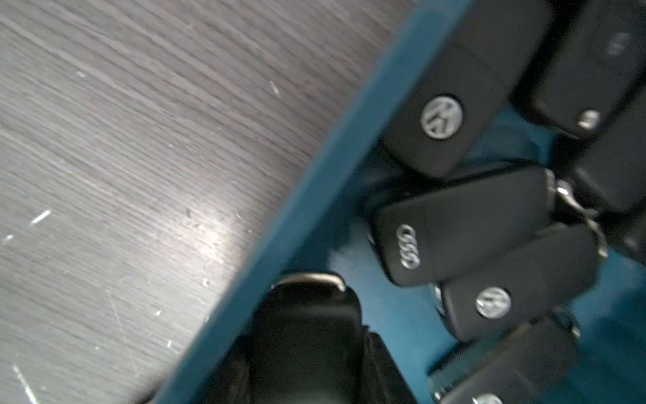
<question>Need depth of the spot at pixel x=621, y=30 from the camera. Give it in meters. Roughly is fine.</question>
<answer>0.09 meters</answer>
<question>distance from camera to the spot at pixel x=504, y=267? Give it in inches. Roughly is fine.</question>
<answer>5 inches</answer>
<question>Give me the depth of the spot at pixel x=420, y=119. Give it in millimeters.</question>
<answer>93 millimeters</answer>
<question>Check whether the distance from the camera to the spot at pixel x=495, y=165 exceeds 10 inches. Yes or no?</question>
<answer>No</answer>
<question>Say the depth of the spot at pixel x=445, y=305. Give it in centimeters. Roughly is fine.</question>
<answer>12 centimeters</answer>
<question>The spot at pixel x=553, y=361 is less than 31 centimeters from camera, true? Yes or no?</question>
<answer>Yes</answer>
